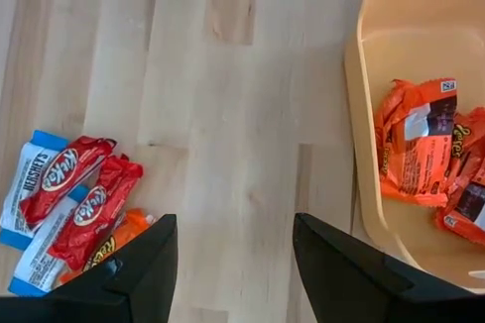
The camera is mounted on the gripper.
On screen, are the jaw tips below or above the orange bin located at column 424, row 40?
below
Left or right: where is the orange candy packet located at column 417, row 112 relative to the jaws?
right
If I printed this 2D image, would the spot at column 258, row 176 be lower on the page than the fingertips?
no
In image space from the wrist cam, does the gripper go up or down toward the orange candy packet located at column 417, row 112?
up
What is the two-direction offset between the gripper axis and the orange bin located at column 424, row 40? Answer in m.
right 0.160 and up 0.068
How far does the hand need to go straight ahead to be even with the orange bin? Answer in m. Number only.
0.187
